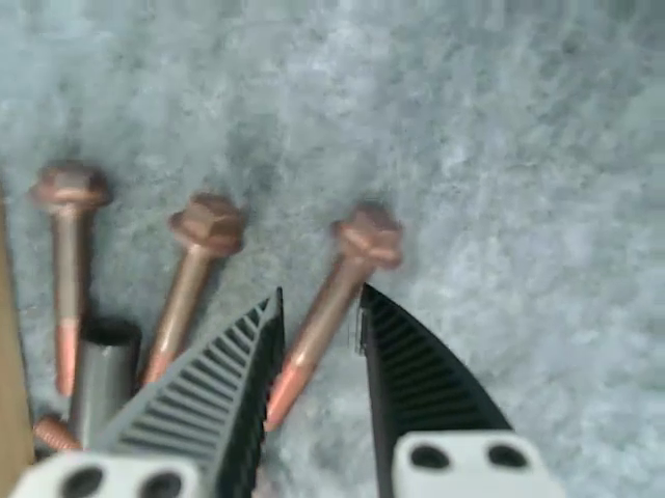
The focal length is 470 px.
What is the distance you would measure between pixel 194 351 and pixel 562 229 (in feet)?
0.315

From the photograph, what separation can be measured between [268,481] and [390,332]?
3.47 inches

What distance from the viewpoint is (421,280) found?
13.2cm

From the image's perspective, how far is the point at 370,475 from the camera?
0.508 feet

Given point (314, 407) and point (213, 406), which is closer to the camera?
point (213, 406)

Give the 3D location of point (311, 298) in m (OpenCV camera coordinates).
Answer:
(-0.006, 0.014, 0.140)

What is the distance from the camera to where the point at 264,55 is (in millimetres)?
122

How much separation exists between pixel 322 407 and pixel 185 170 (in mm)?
85

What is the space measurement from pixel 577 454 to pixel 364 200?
3.91 inches

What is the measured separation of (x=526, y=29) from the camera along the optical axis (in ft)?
0.364

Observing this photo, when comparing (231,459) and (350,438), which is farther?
(350,438)

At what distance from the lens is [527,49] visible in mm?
112

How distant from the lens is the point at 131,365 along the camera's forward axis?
0.146 metres

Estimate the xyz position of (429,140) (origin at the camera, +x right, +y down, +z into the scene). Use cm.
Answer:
(2.5, -2.9, 12.1)

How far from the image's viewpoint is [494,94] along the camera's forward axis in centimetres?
11.5

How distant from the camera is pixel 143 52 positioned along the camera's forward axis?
12.7 centimetres

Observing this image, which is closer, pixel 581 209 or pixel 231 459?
pixel 231 459
